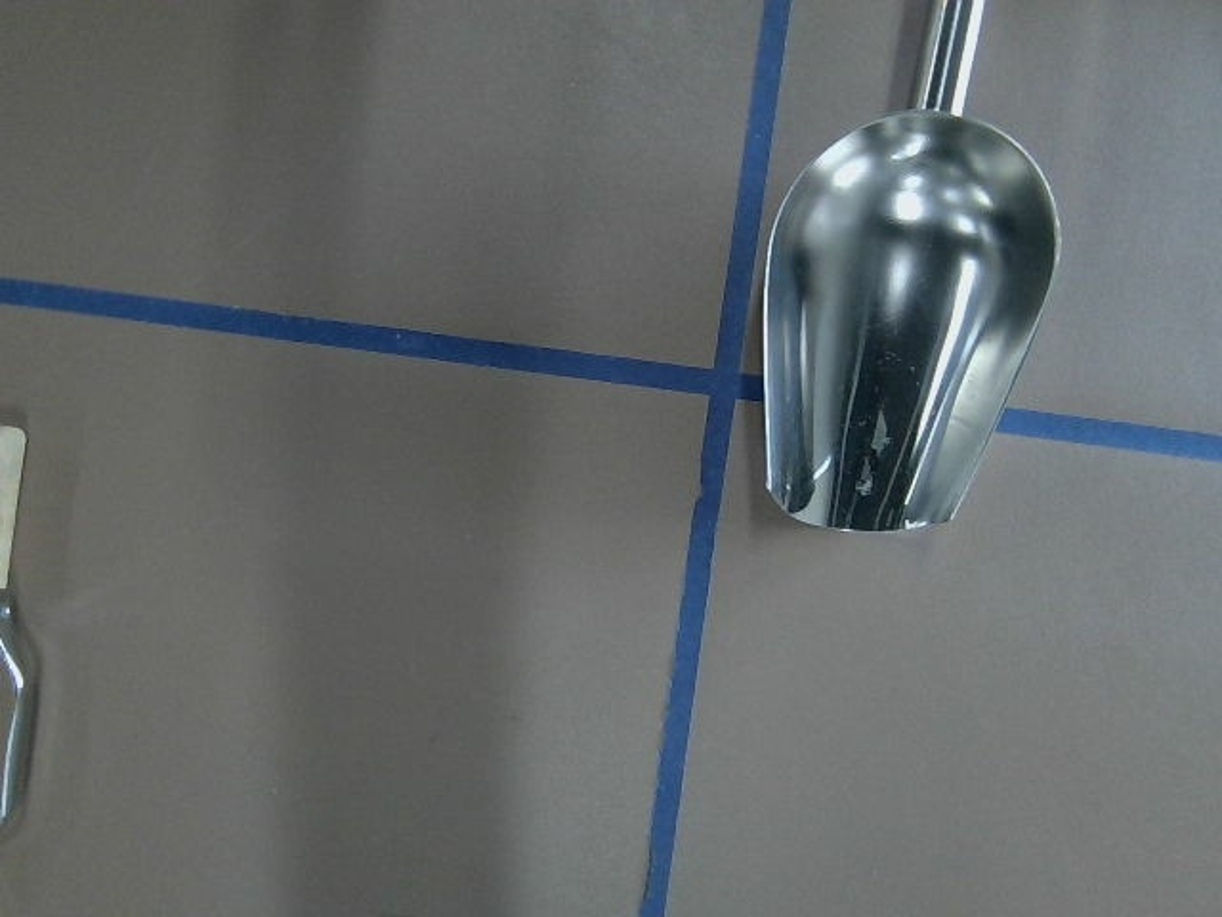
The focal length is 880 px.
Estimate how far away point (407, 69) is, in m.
0.335
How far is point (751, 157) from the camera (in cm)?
33.7
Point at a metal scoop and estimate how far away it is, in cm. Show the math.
Pixel: (913, 243)
Edges: (826, 526), (971, 65)
Apparent size = √((971 − 826)² + (526 − 65)²) = 483 px
Physical size ≈ 16.5 cm
Distance from the camera = focal length × physical size ÷ apparent size = 880 × 16.5 ÷ 483 = 30.1 cm
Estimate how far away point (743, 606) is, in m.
0.343
